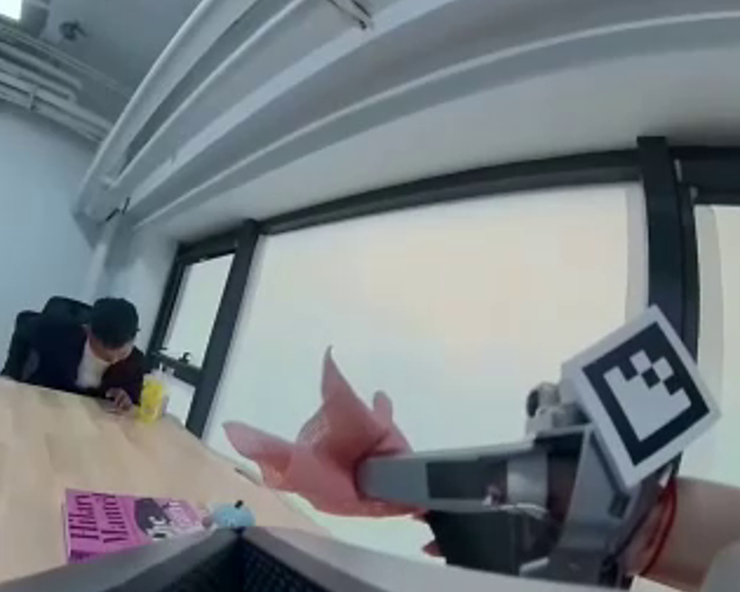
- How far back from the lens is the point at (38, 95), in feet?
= 6
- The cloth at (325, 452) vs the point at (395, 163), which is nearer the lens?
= cloth at (325, 452)
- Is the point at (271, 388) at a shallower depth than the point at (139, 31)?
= Yep
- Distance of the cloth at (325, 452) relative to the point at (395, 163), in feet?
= 4
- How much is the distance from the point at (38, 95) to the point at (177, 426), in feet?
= 10
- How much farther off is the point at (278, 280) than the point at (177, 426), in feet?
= 2
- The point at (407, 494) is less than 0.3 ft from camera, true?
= Nope
